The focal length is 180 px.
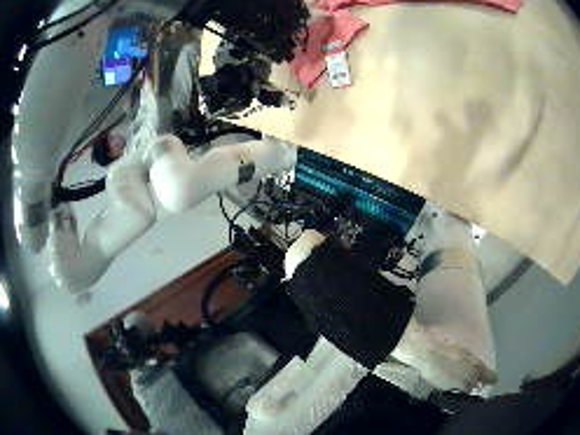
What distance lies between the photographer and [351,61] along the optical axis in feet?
0.709

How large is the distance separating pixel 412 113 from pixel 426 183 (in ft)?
0.380

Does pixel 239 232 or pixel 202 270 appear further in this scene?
pixel 202 270

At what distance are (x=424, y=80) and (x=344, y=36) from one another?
14.9 centimetres

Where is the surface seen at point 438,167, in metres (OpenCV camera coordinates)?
(0.230, -0.073, 0.210)

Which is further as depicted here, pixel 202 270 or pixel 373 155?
pixel 202 270

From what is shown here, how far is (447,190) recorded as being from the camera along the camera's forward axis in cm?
21.3

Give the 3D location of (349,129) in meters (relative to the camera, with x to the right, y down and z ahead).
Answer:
(0.107, -0.158, 0.283)

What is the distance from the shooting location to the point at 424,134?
203 millimetres

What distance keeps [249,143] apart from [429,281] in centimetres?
43.4

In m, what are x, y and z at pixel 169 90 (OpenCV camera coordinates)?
(-0.927, -0.902, 0.956)

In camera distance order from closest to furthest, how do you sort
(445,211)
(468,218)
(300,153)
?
(468,218), (445,211), (300,153)

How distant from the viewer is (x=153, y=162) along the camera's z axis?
0.919ft

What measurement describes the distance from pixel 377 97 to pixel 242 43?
0.221 m

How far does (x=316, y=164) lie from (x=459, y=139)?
31.2 centimetres

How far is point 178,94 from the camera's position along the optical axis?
3.219 feet

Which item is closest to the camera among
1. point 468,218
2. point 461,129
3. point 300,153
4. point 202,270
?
point 461,129

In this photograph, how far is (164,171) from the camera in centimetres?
27.3

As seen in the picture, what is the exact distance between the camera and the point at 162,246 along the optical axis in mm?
1612

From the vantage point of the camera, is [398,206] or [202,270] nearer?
[398,206]

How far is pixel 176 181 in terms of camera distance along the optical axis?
0.911 ft

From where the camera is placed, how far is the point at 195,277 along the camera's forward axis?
5.222 ft
